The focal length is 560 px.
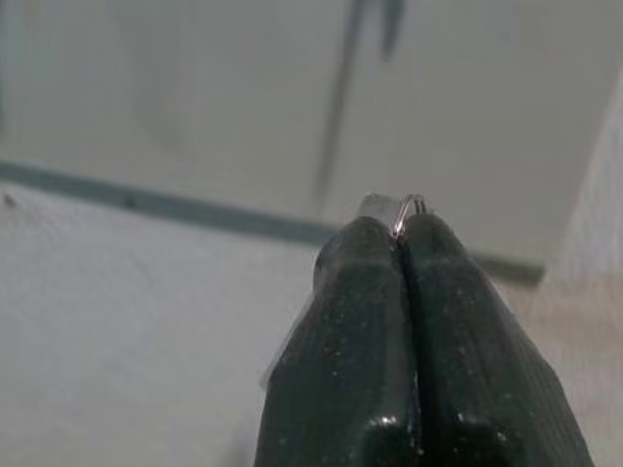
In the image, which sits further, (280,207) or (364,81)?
(280,207)

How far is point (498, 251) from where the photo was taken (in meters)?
0.182

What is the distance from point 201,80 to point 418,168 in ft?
0.240

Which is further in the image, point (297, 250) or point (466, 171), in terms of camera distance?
point (297, 250)

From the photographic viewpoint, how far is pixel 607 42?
5.67 inches

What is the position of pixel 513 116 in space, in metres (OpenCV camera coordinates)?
(0.059, -0.034, 0.158)

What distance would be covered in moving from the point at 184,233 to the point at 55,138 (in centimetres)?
5.5

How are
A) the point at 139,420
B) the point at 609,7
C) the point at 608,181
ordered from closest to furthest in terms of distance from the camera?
the point at 609,7, the point at 608,181, the point at 139,420

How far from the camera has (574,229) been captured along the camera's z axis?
17.2 centimetres

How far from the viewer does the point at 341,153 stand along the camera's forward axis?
0.176 meters

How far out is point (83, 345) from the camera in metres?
0.252

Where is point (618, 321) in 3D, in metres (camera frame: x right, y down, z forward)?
(0.105, 0.030, 0.186)

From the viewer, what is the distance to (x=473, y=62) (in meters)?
0.153

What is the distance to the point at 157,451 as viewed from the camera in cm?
27.4

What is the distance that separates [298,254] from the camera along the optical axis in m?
0.202

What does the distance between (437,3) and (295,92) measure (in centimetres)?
4.9

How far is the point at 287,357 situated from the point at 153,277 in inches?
6.61

